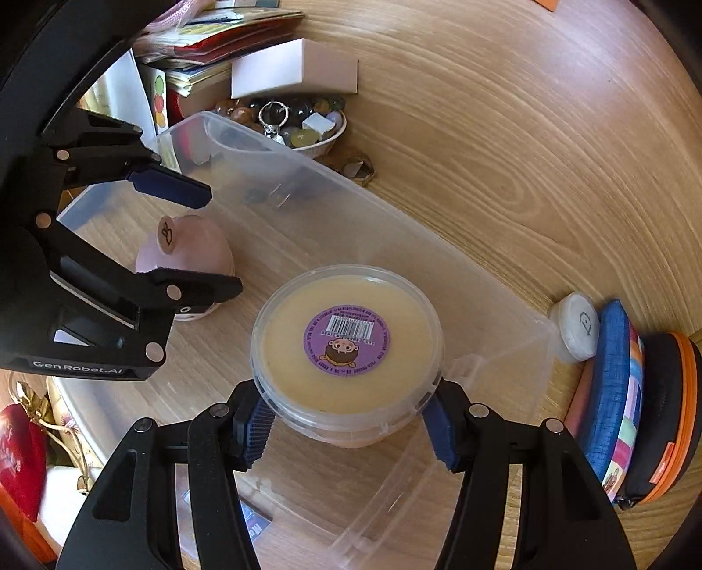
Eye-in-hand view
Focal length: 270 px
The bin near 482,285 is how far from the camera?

0.112 m

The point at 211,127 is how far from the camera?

0.142 m

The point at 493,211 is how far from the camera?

0.198 m

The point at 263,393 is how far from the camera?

0.081 m

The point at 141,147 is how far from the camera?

0.102 m

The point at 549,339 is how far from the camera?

0.100 m

